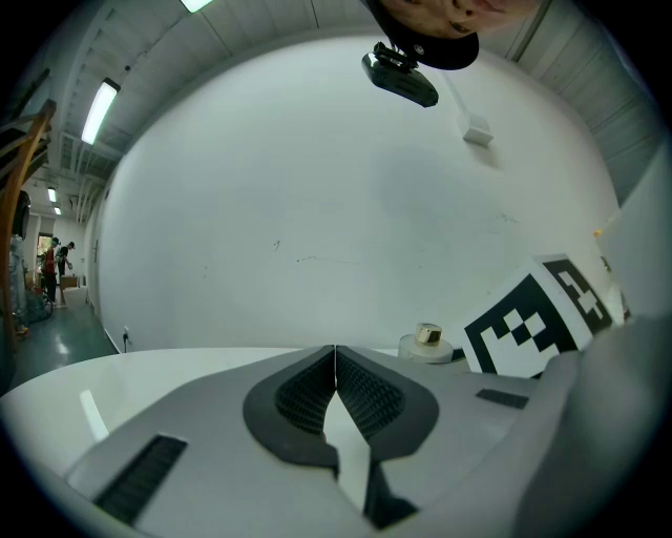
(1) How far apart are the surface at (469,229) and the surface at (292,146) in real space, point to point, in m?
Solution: about 0.497 meters
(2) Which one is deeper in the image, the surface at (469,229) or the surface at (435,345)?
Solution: the surface at (469,229)
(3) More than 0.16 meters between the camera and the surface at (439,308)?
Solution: yes
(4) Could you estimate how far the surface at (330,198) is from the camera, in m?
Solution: about 0.343 meters
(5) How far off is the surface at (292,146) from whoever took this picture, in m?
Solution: about 0.364 meters
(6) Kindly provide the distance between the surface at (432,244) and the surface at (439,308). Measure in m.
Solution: about 0.140 meters
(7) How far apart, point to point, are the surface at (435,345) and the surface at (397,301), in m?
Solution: about 0.164 meters
